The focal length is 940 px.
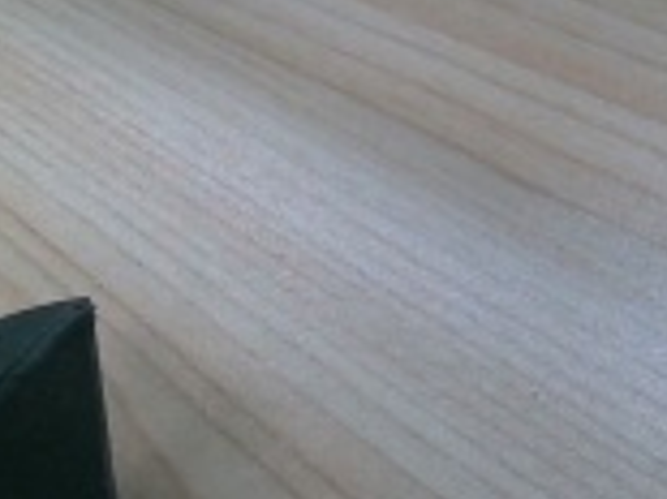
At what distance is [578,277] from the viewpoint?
10.7cm

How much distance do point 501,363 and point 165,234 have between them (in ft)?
0.142

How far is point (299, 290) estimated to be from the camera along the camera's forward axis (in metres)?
0.110

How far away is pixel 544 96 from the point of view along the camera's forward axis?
0.392ft

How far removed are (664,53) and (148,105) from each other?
6.8 centimetres

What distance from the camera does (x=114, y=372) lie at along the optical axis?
108 mm

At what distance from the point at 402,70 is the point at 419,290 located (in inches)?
1.27

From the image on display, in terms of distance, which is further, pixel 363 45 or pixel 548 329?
pixel 363 45

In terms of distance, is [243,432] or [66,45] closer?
[243,432]

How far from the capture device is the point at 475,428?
0.327ft

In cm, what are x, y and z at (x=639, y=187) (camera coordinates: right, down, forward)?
(3.8, -0.8, 11.2)

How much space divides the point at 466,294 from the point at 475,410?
14 mm

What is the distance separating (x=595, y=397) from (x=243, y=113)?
2.26 inches

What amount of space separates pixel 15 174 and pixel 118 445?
0.039 m

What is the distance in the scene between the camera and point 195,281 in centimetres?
11.2

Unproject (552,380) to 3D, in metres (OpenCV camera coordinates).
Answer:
(0.024, 0.015, 0.101)

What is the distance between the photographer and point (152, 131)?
0.123 m

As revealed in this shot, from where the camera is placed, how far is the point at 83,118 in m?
0.126

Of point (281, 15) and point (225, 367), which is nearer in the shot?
point (225, 367)

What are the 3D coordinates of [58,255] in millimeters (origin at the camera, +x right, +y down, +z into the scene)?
(-32, 1, 116)

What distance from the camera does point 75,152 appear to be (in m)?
0.123
